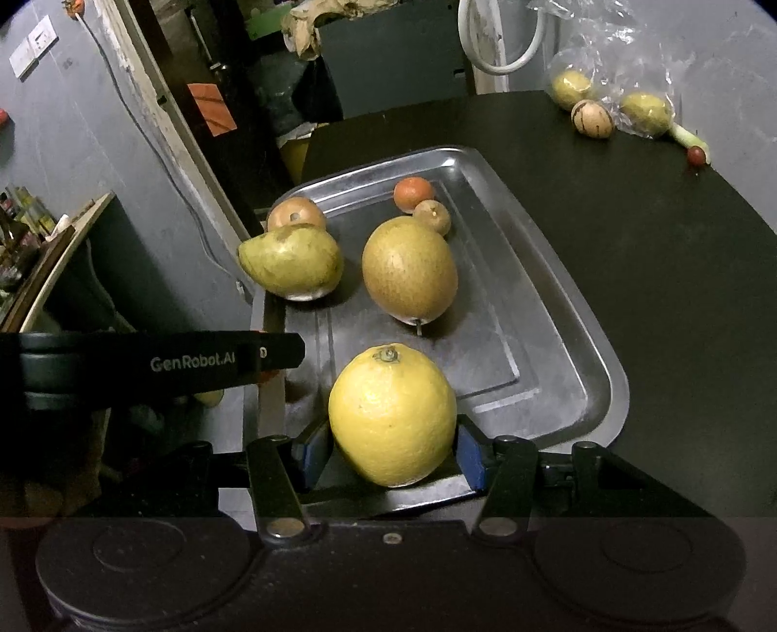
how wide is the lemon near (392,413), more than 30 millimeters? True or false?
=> True
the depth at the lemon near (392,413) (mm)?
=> 115 millimeters
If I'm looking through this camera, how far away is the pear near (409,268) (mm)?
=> 190 millimeters
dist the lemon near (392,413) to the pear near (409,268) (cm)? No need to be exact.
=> 10 centimeters
